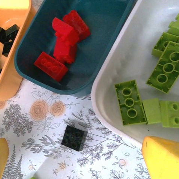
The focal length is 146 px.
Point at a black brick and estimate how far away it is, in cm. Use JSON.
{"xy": [74, 137], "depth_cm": 22.7}
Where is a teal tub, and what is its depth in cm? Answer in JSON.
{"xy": [109, 22], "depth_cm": 28.4}
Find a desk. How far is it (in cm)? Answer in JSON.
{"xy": [42, 111], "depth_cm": 28.4}
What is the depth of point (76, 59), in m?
0.288
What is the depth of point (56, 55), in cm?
26.8
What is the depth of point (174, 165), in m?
0.066
